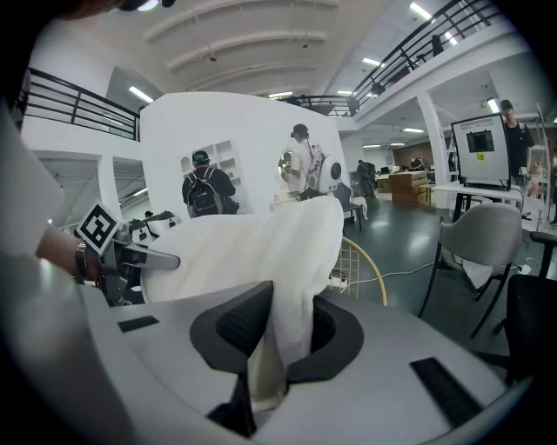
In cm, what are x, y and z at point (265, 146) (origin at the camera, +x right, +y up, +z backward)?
(-25.1, 123.3, -206.7)

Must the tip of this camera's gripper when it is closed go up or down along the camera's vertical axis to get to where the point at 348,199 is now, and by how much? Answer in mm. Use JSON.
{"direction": "up", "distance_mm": 403}

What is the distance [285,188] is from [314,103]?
3.57m

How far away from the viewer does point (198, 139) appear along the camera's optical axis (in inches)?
75.45

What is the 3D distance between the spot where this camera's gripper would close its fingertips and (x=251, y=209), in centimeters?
222.2

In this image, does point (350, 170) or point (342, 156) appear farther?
point (350, 170)

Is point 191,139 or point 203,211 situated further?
point 191,139

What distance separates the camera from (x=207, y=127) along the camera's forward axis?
188.9cm

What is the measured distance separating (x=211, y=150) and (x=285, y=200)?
148.9 cm

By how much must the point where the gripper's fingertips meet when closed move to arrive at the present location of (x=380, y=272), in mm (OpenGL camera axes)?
(978, -463, -932)

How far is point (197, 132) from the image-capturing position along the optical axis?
188.6cm

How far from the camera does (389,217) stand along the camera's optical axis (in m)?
2.09

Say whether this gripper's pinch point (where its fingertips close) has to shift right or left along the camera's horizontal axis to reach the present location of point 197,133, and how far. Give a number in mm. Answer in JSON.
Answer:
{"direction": "left", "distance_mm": 1472}

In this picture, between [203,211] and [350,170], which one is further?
[350,170]

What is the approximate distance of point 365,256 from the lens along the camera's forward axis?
376mm

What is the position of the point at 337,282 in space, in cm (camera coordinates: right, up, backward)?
(53.8, -59.2, -111.1)

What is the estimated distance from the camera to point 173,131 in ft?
5.99

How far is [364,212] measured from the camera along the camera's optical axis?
223.8 cm

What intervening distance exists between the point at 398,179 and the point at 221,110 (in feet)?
13.91

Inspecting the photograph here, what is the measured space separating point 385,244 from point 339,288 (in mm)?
974

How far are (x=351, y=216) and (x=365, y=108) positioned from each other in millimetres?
3201

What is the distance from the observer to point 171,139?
185.2 centimetres

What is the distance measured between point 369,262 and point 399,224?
217.5 centimetres

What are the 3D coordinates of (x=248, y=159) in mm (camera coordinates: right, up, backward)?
(-528, 1006, -2085)

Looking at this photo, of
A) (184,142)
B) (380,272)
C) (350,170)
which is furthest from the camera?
(350,170)

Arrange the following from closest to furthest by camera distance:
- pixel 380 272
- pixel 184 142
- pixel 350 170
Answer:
pixel 380 272
pixel 184 142
pixel 350 170

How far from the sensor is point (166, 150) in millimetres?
1886
